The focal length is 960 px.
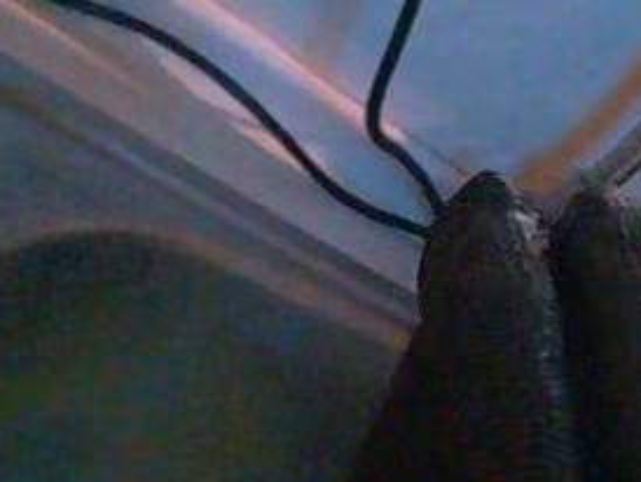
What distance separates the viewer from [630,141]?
39.1cm

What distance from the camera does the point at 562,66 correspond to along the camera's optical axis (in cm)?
44.0

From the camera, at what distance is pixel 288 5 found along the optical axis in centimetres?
42.5

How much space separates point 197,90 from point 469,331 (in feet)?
1.231

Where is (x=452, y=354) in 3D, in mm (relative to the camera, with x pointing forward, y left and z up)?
(69, -10, -8)

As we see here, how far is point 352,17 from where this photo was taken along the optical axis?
1.396 feet

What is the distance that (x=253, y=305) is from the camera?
399mm

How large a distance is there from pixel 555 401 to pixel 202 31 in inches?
14.98

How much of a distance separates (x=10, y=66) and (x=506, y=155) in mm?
233

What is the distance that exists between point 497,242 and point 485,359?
0.045 ft

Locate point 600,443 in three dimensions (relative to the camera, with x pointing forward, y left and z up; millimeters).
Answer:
(63, -19, -14)

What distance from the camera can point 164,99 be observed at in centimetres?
41.3

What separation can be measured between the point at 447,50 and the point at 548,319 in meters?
0.380

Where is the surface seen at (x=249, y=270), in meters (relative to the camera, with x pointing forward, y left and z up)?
(0.390, 0.027, -0.012)

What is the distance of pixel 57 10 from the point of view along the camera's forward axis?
1.305 ft

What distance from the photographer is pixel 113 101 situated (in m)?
0.391

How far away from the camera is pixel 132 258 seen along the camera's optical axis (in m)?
0.363

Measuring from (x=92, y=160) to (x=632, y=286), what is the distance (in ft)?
1.002
